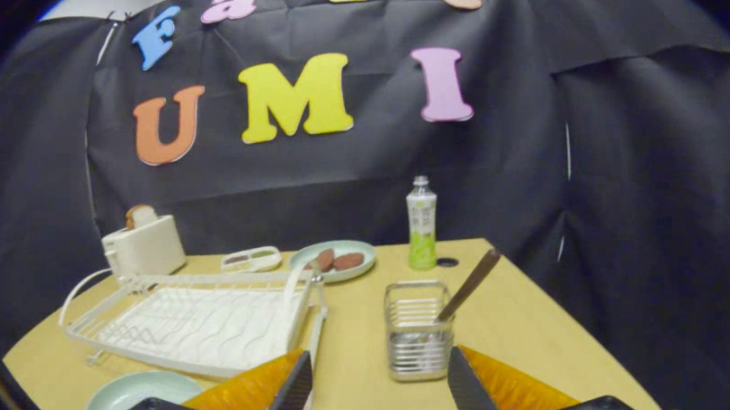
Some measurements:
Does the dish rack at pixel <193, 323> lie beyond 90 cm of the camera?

Nope

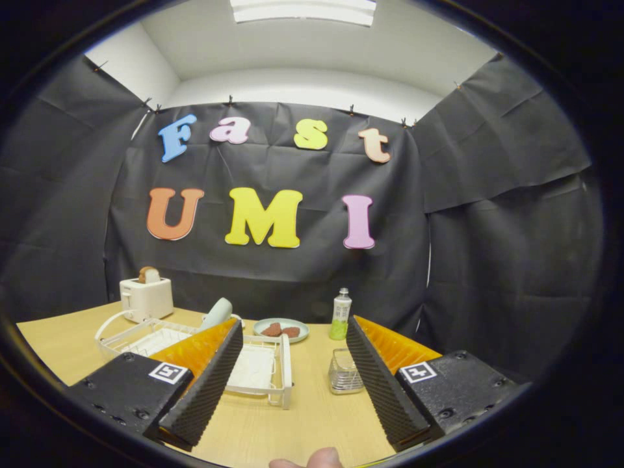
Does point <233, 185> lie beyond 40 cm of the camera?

Yep

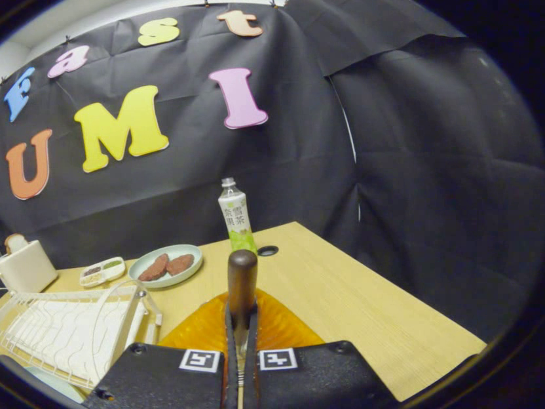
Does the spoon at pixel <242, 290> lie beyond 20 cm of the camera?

Nope

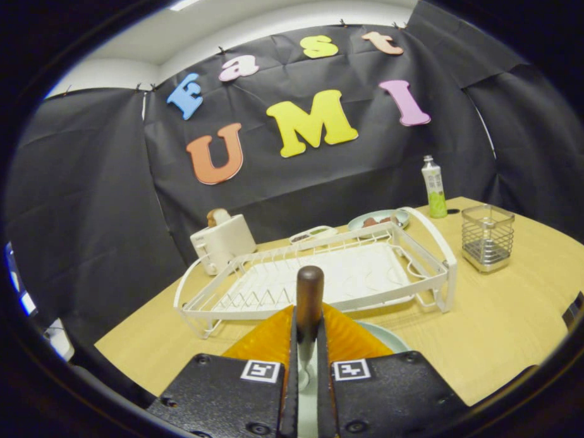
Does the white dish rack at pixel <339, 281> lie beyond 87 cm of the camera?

Nope

